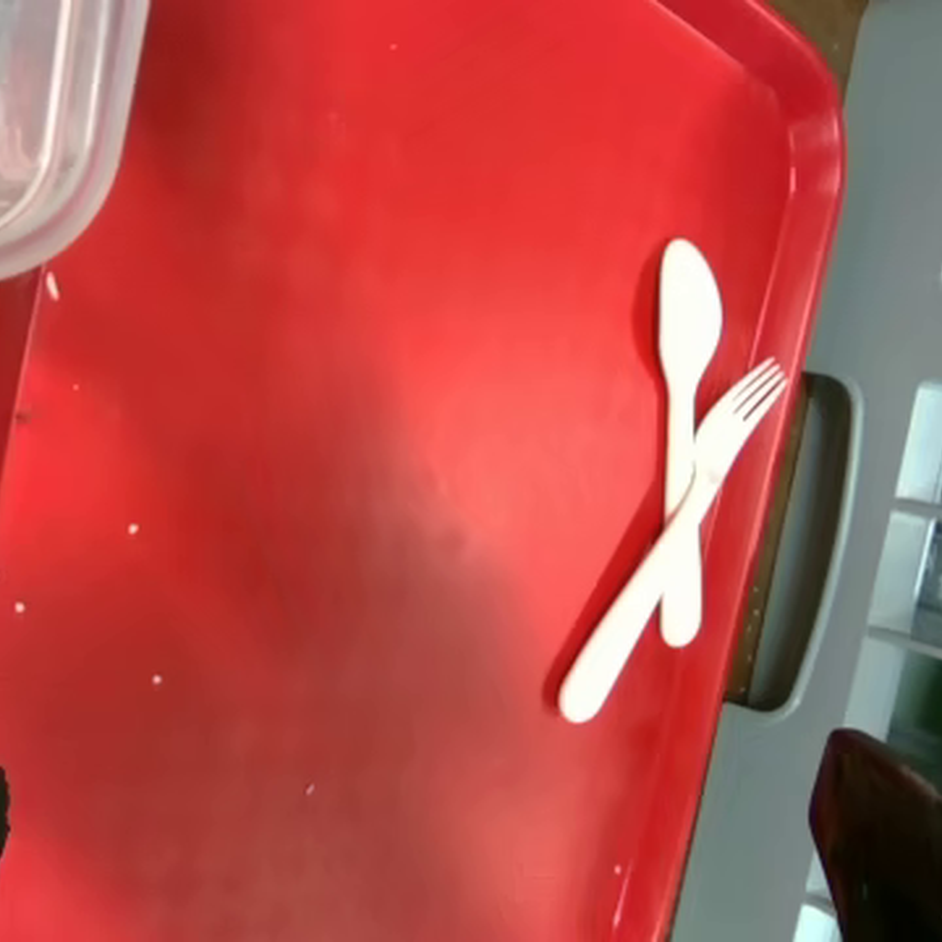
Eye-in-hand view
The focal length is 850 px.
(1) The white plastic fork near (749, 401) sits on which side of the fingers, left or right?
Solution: right
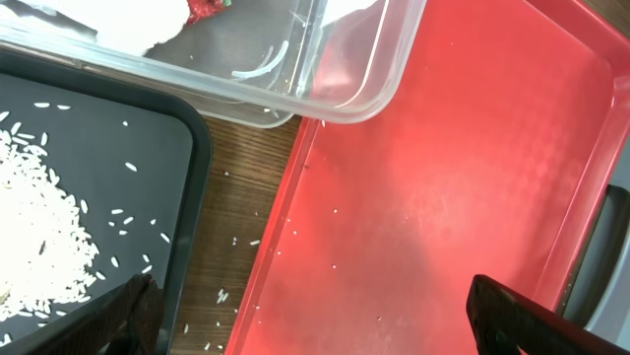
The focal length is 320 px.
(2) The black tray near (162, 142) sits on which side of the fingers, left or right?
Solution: left
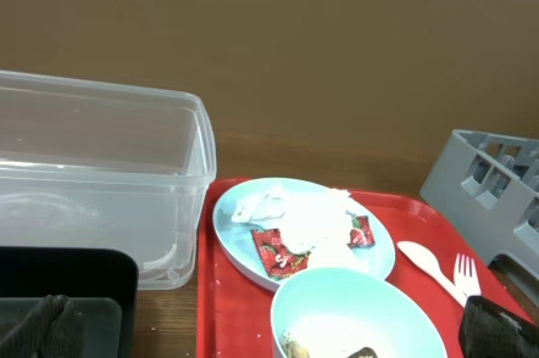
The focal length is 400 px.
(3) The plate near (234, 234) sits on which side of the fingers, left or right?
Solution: left
